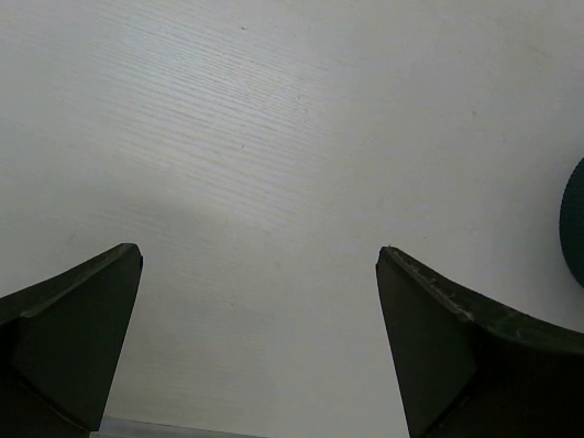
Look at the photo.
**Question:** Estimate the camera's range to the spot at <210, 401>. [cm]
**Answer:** Approximately 32.0 centimetres.

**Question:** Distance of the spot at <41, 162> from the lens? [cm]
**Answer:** About 27.1 centimetres.

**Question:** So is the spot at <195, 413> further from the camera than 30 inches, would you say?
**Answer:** No.

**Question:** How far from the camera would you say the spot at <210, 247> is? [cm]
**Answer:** Looks like 31.1 centimetres.

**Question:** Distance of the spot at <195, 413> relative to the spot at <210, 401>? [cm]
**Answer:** My estimate is 1.4 centimetres.

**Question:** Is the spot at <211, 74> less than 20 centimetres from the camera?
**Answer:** No.

